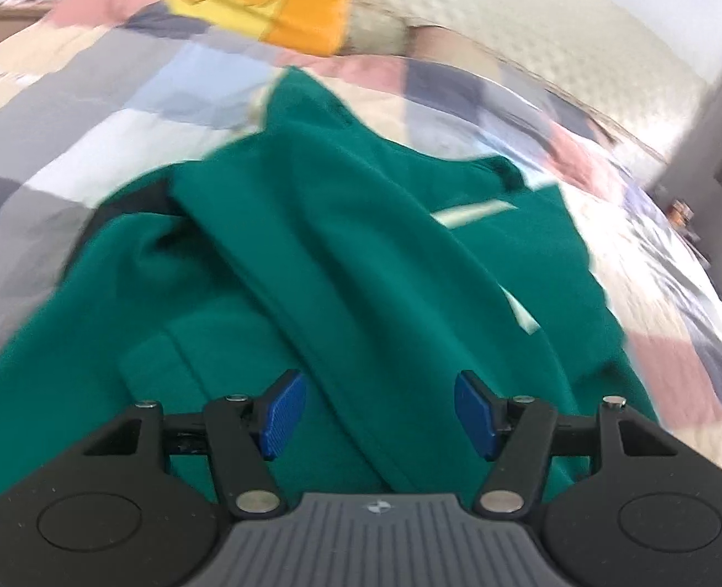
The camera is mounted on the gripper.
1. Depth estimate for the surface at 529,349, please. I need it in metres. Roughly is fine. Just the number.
0.26
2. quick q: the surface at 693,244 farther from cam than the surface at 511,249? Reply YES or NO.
YES.
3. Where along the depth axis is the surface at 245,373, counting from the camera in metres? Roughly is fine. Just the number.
0.22
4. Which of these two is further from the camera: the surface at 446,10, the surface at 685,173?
surface at 685,173
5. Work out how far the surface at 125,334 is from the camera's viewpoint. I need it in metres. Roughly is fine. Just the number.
0.22
